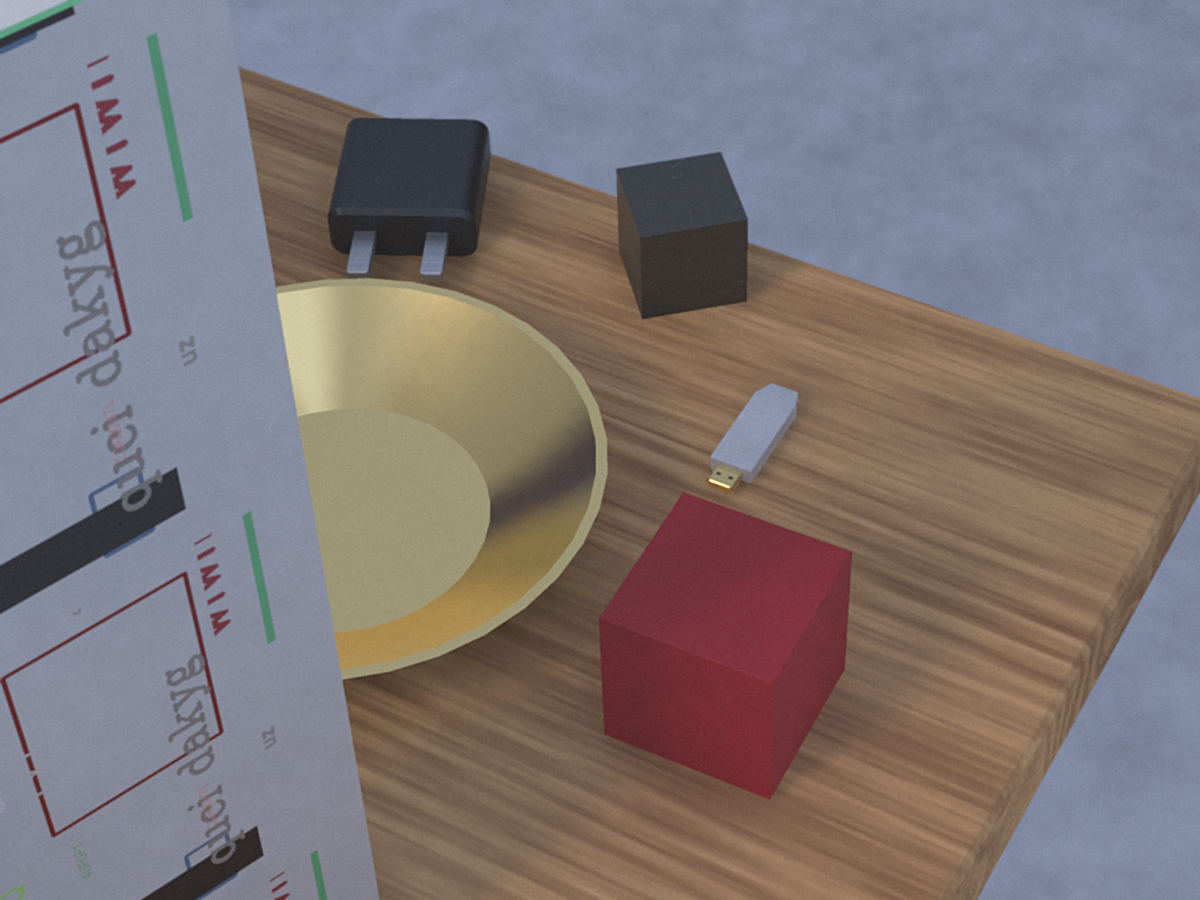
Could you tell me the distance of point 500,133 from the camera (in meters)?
2.088

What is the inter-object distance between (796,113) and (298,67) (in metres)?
0.443

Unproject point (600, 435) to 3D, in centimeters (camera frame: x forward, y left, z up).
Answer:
(65.5, 0.0, 0.4)

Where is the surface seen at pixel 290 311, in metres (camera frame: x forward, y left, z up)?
(0.699, 0.089, 0.040)

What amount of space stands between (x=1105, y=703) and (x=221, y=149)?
132.9 centimetres

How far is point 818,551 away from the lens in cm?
59.5

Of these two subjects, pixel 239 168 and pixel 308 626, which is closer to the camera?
pixel 239 168

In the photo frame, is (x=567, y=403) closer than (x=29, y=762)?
No

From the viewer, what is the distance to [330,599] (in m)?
0.645

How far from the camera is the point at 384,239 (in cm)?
74.0

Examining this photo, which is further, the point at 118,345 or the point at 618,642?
the point at 618,642

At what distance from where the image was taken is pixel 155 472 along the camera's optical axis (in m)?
0.424

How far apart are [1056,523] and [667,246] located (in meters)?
0.137

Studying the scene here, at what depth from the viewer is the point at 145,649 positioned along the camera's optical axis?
17.68 inches

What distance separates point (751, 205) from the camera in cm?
201.2

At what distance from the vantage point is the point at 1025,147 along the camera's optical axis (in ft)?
6.735

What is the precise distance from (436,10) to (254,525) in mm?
1815
